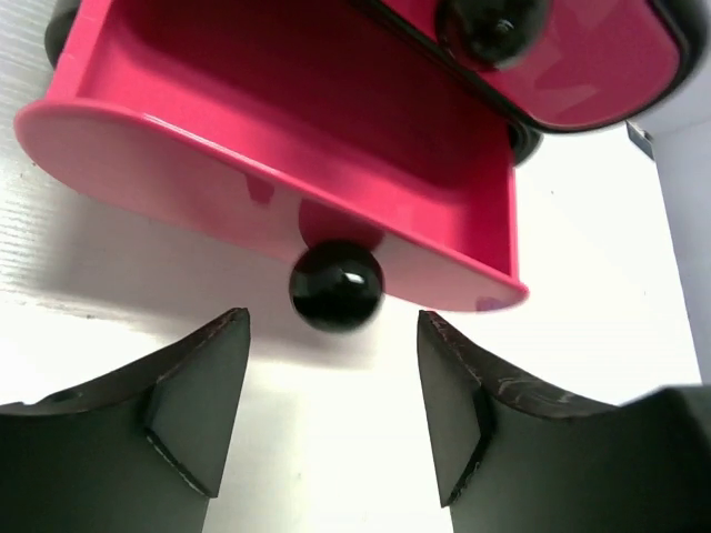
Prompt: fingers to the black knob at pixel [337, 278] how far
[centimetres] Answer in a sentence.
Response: I'd put it at 2.4 centimetres.

